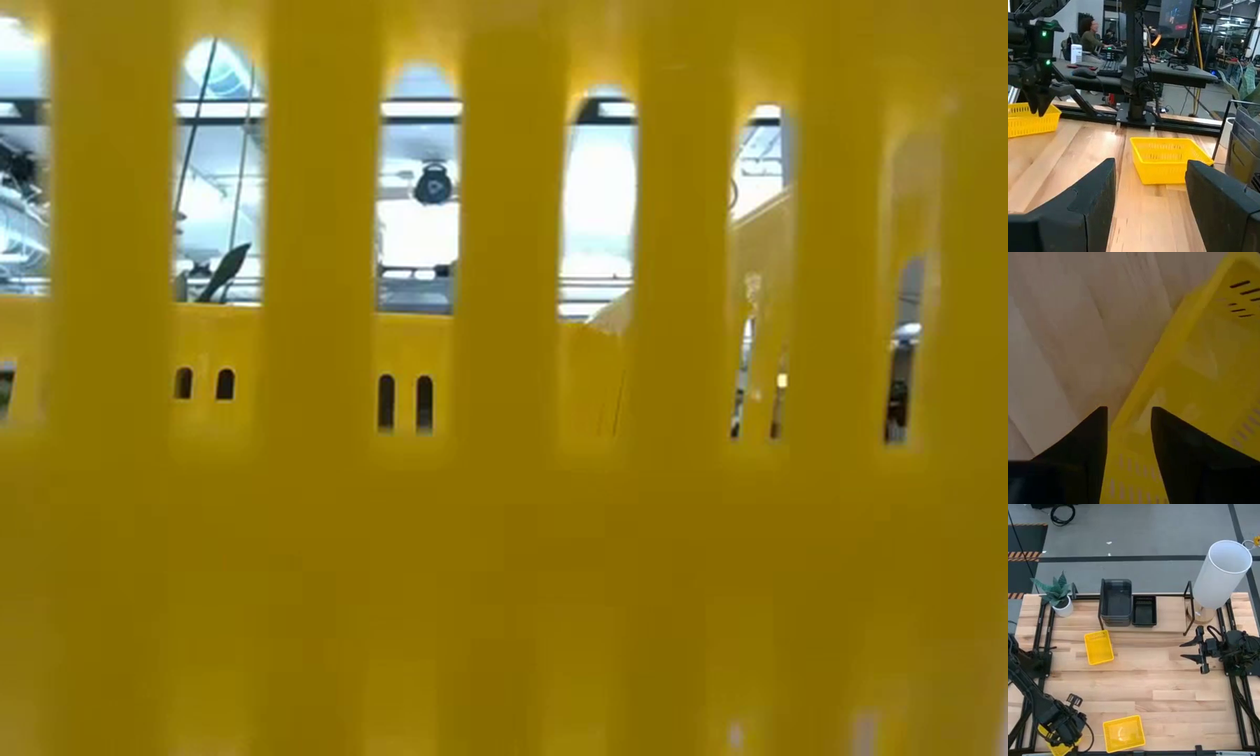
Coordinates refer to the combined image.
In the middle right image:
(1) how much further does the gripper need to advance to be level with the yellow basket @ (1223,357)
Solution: 8.8 cm
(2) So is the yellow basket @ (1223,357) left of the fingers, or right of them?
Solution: Right
